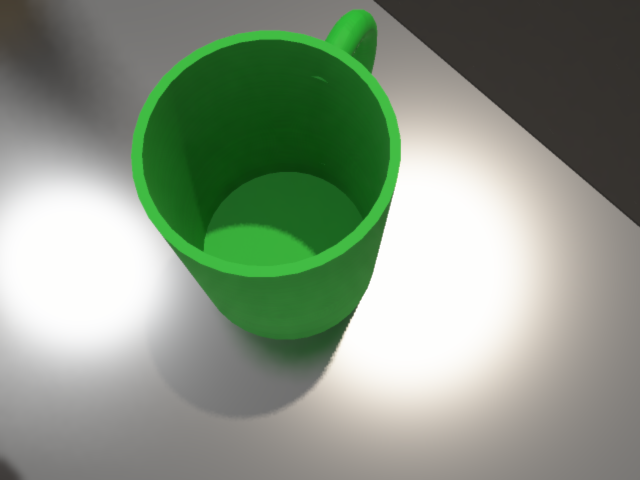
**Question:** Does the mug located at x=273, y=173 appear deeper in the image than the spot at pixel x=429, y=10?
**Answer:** No.

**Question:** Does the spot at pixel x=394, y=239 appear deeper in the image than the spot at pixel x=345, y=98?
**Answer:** Yes.

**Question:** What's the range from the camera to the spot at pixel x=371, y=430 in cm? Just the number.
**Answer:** 25.9

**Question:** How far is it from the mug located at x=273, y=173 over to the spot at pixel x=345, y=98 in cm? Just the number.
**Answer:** 8.3

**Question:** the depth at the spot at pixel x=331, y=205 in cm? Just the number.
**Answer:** 28.2

